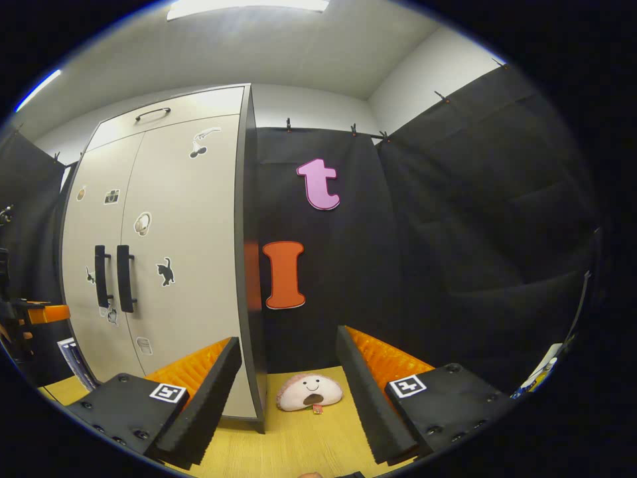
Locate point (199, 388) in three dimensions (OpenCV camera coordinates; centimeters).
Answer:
(-5.1, 8.0, 6.3)

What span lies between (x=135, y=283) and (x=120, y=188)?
23.2 cm

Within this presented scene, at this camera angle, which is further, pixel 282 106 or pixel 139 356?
pixel 282 106

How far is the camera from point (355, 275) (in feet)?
3.068

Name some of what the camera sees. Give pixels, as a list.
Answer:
- wooden table (281, 445)
- pink smiling plush toy (310, 392)

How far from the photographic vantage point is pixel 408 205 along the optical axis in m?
0.981

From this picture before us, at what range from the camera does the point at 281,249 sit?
2.881 feet

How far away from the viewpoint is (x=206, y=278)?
0.304 metres

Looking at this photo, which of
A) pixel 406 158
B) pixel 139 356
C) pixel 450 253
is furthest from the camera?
pixel 406 158

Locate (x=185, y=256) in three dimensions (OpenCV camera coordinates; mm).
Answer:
(-220, 33, 300)

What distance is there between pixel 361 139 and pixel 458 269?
37.11 inches

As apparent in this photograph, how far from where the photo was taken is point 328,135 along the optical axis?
1.074 meters

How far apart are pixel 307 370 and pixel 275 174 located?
3.451ft

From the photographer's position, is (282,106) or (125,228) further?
(282,106)

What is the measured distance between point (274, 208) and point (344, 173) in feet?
1.373

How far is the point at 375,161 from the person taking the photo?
1.087 metres

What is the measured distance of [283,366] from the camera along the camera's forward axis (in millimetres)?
790

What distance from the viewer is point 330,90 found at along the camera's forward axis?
74.47 inches
